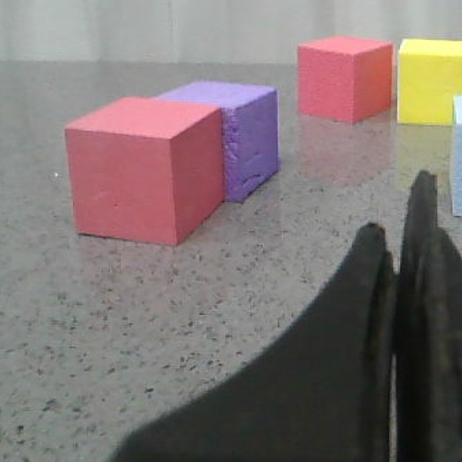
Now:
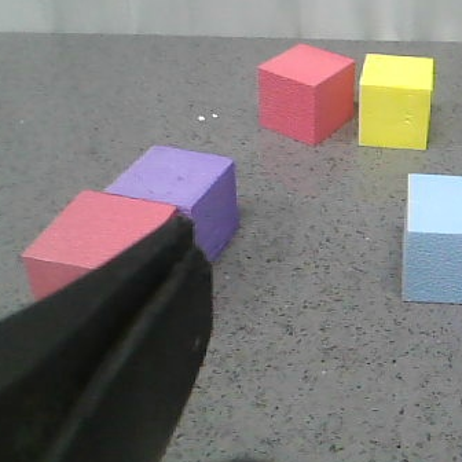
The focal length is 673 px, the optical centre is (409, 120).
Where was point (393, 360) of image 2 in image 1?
hidden
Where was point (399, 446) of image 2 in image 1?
hidden
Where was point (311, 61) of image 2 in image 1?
[350, 43]
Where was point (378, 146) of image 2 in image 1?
[418, 123]
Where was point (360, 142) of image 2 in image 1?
[400, 120]
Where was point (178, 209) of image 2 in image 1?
[221, 108]
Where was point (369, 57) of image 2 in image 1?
[407, 40]
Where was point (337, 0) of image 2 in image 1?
[372, 25]
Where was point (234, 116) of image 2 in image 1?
hidden
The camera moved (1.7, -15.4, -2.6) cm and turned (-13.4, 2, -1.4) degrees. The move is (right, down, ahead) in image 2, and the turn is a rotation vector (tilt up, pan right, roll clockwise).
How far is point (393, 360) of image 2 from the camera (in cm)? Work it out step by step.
Match in image 1: hidden, so can't triangulate
Depth by eye ≈ 39.4 cm
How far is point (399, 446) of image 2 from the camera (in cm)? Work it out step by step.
Match in image 1: hidden, so can't triangulate
Depth by eye ≈ 34.9 cm
